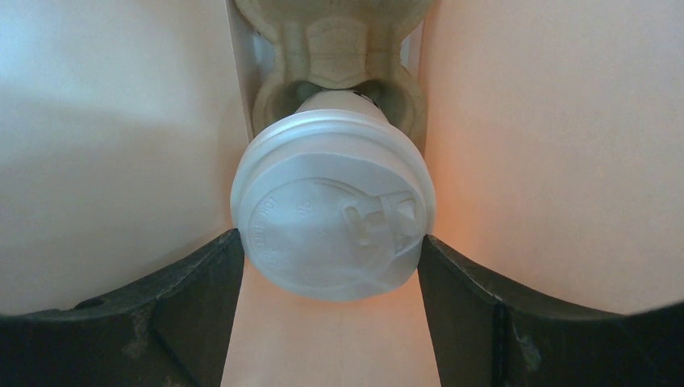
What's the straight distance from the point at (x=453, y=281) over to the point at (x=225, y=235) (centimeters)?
About 8cm
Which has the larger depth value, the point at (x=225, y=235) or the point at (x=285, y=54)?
The point at (x=285, y=54)
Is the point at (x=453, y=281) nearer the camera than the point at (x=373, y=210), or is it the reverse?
The point at (x=453, y=281)
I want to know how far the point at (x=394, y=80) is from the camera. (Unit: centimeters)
About 16cm
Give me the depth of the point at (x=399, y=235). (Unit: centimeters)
About 13cm
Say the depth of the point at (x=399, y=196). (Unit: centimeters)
About 12cm
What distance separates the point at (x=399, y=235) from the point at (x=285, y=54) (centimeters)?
About 10cm
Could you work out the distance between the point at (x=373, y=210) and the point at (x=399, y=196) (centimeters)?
About 1cm
